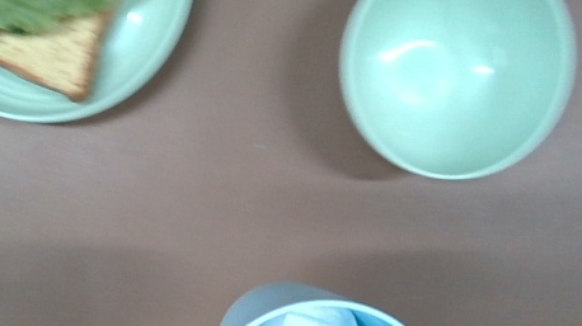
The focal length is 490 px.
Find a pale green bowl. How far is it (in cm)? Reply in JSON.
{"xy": [460, 52], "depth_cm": 32.5}
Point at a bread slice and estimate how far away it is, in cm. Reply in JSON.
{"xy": [59, 58], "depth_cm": 31.1}
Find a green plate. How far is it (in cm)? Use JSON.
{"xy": [149, 20], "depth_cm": 32.4}
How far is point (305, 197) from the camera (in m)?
0.352
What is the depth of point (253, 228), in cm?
35.4
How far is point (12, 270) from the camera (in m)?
0.356
